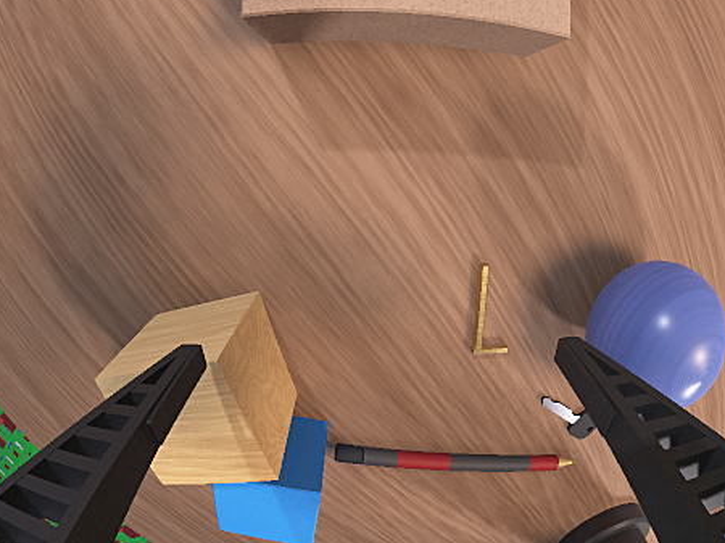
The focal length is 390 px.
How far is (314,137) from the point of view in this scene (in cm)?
14.0

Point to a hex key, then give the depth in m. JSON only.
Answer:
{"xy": [480, 316], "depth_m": 0.160}

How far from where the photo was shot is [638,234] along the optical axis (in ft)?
0.493

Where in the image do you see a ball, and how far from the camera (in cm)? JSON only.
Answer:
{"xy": [662, 327], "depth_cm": 10.6}

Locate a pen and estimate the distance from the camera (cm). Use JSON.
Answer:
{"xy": [447, 460], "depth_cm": 18.4}

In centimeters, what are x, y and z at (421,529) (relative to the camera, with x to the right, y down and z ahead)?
(3.8, 17.3, 21.9)

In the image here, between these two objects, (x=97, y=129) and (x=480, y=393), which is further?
(x=480, y=393)

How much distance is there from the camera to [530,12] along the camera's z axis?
89mm

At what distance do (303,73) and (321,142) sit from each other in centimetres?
2.8

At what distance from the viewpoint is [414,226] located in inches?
5.95

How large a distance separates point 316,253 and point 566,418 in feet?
0.522

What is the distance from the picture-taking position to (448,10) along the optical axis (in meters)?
0.090

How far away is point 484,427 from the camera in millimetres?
186

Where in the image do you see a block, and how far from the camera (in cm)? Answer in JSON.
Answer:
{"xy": [227, 397], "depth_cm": 11.4}

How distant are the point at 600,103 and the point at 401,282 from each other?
11.6 centimetres

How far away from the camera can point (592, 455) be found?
198 millimetres

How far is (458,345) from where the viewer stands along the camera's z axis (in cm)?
16.9

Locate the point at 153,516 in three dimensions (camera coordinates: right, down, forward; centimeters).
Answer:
(-16.0, 18.2, 22.3)

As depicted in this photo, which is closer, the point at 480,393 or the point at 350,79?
the point at 350,79

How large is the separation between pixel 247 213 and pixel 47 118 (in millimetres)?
116
